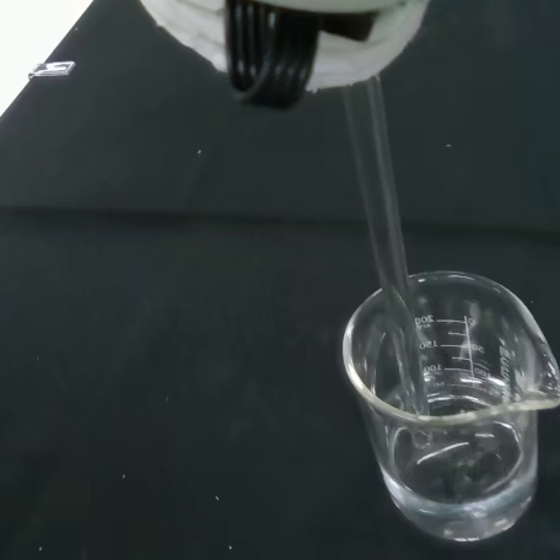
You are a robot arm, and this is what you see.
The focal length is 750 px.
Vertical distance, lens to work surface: 322 millimetres.
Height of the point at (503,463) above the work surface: 49 millimetres.
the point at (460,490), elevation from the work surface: 45 millimetres.
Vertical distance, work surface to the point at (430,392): 33 millimetres.
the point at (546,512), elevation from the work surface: 0 millimetres.
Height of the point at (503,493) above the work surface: 32 millimetres.
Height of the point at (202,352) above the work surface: 0 millimetres.
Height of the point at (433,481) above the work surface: 51 millimetres.
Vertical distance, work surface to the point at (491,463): 55 millimetres.
